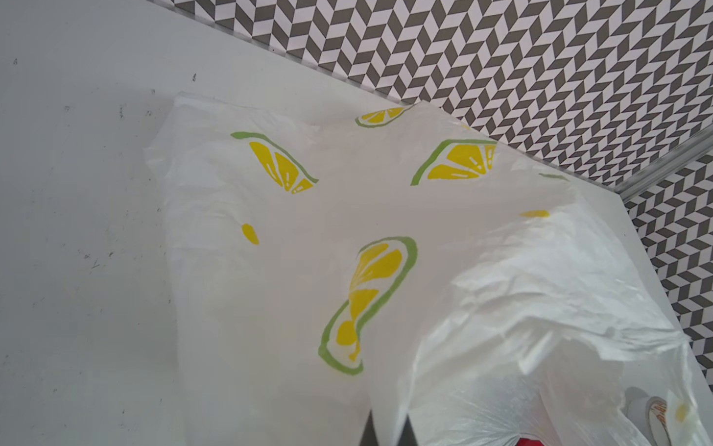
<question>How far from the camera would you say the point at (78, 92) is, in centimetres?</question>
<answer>About 33.8 cm.</answer>
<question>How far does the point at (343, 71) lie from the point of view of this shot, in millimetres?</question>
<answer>About 529 mm.</answer>
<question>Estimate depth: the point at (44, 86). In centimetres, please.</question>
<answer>About 32.7 cm.</answer>
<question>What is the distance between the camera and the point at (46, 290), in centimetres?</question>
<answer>About 25.2 cm.</answer>
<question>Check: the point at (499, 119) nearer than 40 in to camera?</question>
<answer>Yes.</answer>
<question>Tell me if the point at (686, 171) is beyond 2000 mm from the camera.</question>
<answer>No.</answer>
